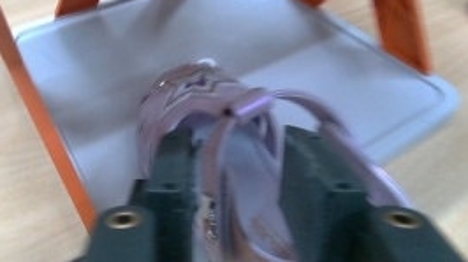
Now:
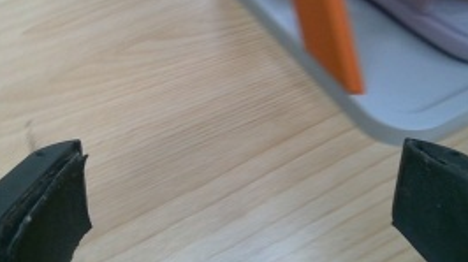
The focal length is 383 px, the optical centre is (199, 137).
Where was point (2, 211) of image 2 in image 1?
on the gripper
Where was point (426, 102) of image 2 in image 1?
hidden
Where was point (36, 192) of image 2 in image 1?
on the gripper
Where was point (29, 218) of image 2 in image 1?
on the gripper
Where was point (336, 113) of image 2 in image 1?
hidden
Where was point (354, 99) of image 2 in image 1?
hidden
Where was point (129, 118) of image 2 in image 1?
out of view
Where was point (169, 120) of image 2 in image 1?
out of view
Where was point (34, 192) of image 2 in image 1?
on the gripper
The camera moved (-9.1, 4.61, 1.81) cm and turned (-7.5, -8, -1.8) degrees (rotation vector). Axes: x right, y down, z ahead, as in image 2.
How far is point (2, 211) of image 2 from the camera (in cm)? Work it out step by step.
In image 1: it moves with the camera, so can't triangulate
Estimated depth ≈ 6.5 cm
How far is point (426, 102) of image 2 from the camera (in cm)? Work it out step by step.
In image 1: hidden, so can't triangulate
Estimated depth ≈ 16.9 cm
